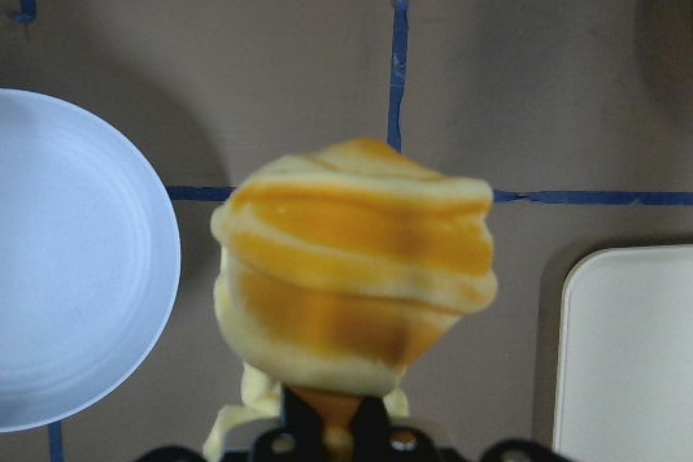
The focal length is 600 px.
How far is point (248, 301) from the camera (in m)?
0.135
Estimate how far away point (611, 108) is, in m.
0.414
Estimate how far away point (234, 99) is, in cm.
40.6
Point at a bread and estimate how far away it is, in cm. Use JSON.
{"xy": [357, 278], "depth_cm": 13.6}
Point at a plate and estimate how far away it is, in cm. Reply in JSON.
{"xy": [7, 255], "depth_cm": 42.7}
